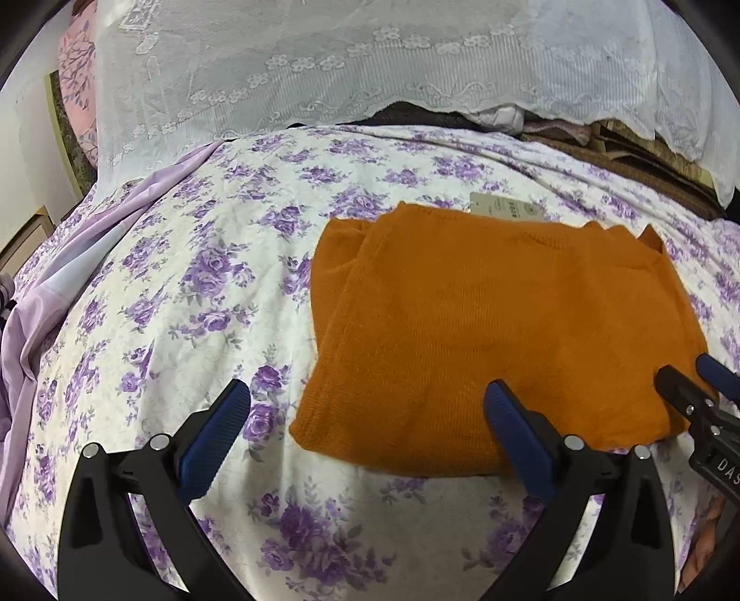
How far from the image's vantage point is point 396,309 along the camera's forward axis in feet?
0.485

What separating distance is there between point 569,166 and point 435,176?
19.8cm

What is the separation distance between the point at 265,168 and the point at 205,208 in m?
0.092

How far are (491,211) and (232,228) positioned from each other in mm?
246

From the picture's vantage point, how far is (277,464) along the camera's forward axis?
112mm

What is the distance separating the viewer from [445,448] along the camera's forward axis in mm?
105

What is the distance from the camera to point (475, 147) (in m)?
0.332

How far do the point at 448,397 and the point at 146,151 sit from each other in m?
0.865

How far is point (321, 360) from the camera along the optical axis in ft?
0.386

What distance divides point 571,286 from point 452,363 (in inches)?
4.32

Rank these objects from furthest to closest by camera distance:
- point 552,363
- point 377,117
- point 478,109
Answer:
1. point 377,117
2. point 478,109
3. point 552,363

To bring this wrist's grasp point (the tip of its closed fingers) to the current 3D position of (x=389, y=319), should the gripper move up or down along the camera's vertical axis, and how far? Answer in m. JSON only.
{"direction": "up", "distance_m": 0.027}

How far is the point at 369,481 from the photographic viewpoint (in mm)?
108

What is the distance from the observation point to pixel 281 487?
0.105 metres

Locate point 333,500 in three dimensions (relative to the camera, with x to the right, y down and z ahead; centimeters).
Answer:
(-1.4, 8.5, 10.2)

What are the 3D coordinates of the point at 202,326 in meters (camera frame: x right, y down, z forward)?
(-0.102, 0.014, 0.158)

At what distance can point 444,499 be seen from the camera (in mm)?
98

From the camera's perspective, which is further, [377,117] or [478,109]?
[377,117]

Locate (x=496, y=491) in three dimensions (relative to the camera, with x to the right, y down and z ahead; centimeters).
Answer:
(5.7, 8.2, 9.6)

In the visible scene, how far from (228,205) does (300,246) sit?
98 millimetres

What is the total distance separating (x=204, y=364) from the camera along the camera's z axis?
0.473ft

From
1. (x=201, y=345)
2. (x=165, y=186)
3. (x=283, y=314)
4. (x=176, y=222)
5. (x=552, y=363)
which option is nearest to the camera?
(x=552, y=363)

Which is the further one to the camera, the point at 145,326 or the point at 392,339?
the point at 145,326

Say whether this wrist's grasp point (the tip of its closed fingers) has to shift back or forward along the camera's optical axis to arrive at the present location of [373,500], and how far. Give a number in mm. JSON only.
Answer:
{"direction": "back", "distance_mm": 29}

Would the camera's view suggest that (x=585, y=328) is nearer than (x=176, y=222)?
Yes

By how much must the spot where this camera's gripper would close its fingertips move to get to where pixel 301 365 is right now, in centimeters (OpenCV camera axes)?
(-3.5, -0.1, 2.1)

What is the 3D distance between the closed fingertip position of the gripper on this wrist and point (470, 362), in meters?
0.051
